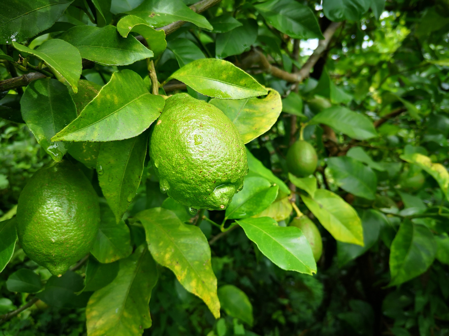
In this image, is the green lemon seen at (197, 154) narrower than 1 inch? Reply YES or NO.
NO
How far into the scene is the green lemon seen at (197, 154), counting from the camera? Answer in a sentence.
It's 8.1 inches away.
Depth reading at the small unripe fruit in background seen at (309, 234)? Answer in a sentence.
That's 14.9 inches.
